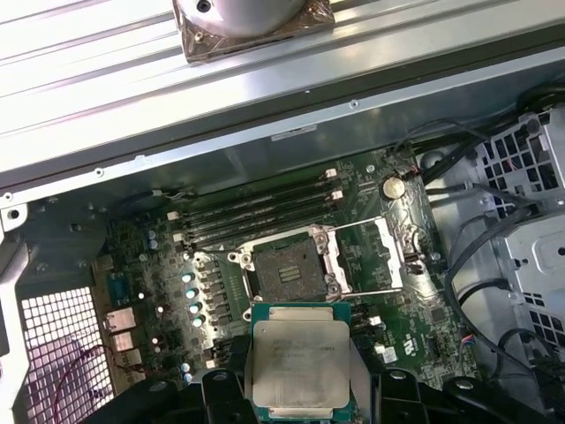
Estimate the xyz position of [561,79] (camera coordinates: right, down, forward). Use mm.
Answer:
(205, -99, 253)

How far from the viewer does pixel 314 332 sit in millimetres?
158

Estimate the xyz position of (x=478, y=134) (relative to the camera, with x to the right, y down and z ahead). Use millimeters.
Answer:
(180, -74, 315)

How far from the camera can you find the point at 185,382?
1.031 feet

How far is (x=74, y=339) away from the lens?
0.25 meters

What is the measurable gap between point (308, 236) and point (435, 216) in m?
0.13

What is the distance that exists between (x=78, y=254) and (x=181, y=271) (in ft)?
0.31

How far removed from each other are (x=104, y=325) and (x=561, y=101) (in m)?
0.40

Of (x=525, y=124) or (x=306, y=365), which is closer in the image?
(x=306, y=365)

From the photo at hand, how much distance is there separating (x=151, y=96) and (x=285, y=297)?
0.803 ft

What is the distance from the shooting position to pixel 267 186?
0.33 m

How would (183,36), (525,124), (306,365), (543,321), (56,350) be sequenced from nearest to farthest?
(306,365) < (56,350) < (525,124) < (543,321) < (183,36)

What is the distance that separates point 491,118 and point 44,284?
39.4cm

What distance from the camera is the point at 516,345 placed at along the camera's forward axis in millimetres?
329

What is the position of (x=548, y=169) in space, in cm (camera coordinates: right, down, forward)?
(19.8, -3.5, 25.6)

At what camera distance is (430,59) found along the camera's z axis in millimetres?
182

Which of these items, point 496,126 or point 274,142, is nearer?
point 274,142

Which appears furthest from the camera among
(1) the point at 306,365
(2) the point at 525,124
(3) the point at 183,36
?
(3) the point at 183,36

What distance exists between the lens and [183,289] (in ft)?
1.06

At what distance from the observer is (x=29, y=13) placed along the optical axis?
1.190ft

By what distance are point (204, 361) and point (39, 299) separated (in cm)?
14.4

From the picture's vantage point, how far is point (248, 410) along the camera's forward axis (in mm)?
92

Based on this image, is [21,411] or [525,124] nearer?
[21,411]
